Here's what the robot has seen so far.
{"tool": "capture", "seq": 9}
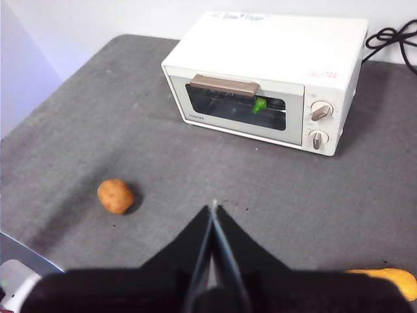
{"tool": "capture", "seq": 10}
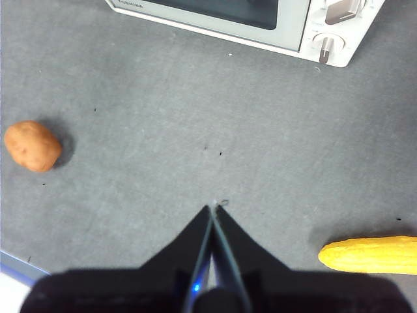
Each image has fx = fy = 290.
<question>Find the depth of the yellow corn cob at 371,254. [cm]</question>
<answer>about 34.6 centimeters</answer>
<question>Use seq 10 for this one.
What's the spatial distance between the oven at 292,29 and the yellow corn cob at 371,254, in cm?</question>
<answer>about 28.4 centimeters</answer>
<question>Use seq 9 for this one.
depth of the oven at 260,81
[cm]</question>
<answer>about 52.3 centimeters</answer>
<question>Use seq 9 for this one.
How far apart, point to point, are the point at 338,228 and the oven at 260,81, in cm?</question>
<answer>about 30.0 centimeters</answer>
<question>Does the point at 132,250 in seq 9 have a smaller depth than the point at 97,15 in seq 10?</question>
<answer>no</answer>
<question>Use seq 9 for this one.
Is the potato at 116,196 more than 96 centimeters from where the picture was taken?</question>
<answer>no</answer>
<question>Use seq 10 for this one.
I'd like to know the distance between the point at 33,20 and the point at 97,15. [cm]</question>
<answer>about 12.1 centimeters</answer>
